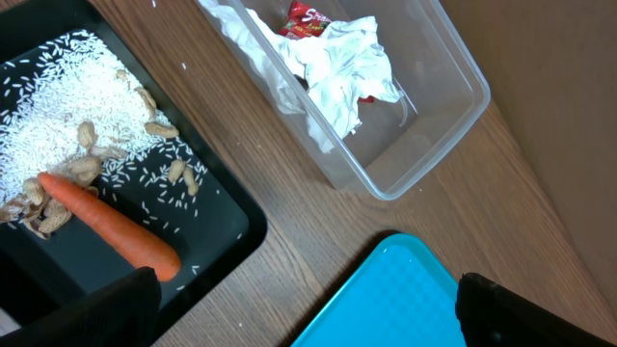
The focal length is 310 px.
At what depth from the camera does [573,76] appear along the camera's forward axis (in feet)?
1.242

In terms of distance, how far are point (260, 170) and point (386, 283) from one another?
0.670 ft

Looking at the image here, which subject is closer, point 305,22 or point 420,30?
point 305,22

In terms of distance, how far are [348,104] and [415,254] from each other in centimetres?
20.8

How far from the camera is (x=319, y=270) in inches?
13.83

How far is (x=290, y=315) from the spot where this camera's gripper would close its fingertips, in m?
0.268

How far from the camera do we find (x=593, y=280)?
522 mm

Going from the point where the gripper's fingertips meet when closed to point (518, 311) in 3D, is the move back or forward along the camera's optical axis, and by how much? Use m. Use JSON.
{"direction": "back", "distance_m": 0.026}

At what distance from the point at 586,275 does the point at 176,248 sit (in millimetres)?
638

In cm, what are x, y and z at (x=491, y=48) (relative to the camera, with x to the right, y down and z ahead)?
(25.7, -17.9, 44.0)

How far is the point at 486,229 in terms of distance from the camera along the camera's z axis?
0.447m

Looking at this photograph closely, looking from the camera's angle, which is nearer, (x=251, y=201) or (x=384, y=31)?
(x=251, y=201)

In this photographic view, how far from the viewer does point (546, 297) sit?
1.573 ft

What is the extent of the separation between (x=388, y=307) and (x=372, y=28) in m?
0.321

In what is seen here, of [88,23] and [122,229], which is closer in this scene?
[122,229]

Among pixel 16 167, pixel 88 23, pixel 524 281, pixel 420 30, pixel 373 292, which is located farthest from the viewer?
pixel 524 281

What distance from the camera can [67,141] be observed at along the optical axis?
0.887ft

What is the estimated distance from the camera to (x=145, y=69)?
291 millimetres

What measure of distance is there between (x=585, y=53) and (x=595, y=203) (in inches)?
8.76

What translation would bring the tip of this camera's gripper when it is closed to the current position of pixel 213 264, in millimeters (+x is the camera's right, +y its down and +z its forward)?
(-95, 55, 215)

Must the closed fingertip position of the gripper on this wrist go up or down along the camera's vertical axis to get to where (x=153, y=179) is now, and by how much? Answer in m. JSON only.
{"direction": "up", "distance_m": 0.029}

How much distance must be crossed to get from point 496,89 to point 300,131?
331mm

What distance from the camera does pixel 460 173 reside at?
0.440 meters

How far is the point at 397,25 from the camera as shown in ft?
1.192

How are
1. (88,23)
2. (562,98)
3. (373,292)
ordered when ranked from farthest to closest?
1. (562,98)
2. (373,292)
3. (88,23)

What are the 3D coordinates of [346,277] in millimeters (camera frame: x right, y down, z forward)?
(42, 118, 362)

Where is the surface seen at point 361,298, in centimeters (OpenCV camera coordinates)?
(6.0, 14.4, 36.5)
